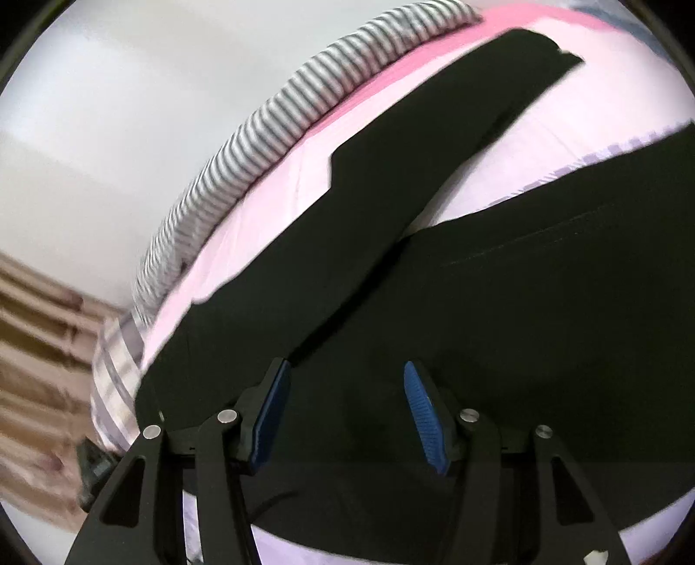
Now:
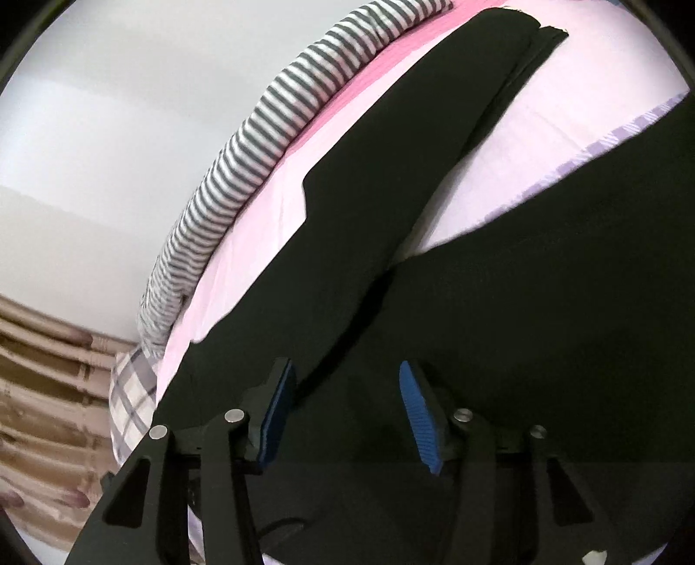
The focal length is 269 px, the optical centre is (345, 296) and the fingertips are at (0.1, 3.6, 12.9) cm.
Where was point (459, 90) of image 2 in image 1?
[478, 97]
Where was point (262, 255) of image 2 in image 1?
[270, 228]
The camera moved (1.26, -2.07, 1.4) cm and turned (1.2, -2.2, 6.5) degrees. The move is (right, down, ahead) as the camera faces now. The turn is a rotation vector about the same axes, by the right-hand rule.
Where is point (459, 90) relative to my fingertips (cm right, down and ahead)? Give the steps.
In image 1: (478, 97)
Lens distortion: too large to triangulate
Depth: about 13.8 cm
Right of the camera: about 8.3 cm
Down from the camera: about -15.0 cm
Offset = (right, down, depth) - fingertips = (8.3, -15.0, 13.8) - (0.1, 3.6, 12.9) = (8.2, -18.6, 0.9) cm
Between the fingers? no
